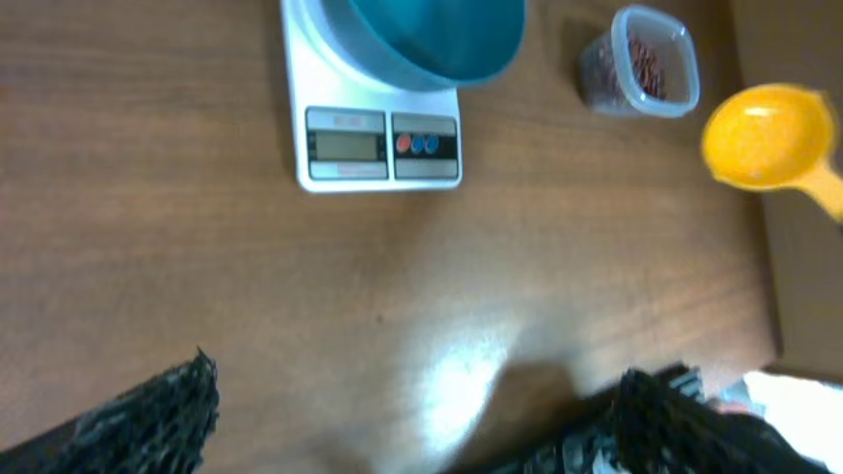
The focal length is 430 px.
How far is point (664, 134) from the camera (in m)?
0.64
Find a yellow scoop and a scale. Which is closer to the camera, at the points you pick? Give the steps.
Yellow scoop: pixel (771, 129), depth: about 27.5 cm
Scale: pixel (376, 131), depth: about 35.1 cm
Depths: 27.5 < 35.1
Closer to the camera: yellow scoop
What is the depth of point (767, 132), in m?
0.28
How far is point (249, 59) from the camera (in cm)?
32.2
